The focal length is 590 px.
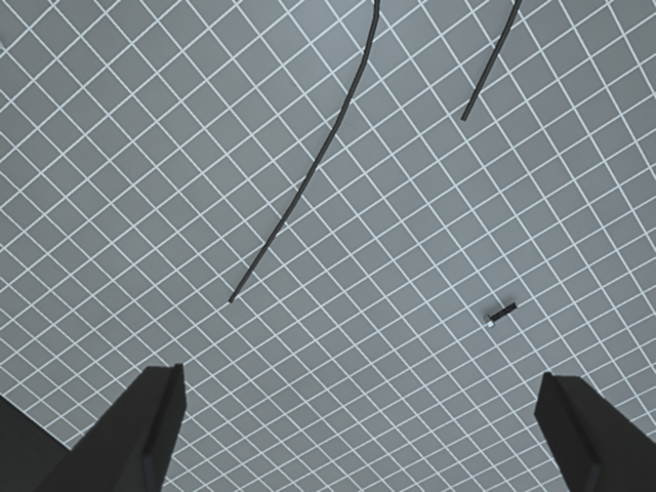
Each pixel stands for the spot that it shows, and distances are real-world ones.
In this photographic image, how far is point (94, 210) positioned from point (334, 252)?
0.499 ft

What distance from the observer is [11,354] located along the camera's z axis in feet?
1.361

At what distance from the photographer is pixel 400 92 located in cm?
33.0

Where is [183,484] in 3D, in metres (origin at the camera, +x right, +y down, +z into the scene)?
(-0.115, 0.191, 0.469)

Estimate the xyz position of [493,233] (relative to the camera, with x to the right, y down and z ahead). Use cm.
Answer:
(10.4, -0.8, 36.7)

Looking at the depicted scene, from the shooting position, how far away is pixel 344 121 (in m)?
0.338

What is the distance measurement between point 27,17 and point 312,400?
0.302m

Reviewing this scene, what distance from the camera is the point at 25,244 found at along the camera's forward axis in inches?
14.80

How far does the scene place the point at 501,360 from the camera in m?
0.410

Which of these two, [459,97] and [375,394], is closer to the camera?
[459,97]

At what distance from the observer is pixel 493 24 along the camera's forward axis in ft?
1.028

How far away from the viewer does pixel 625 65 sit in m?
0.321

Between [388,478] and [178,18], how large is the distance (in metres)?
0.363

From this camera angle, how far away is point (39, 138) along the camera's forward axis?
1.132ft

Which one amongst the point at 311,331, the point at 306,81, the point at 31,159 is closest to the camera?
the point at 306,81

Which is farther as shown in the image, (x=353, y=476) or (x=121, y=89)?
(x=353, y=476)

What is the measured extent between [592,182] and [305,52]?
0.187 m
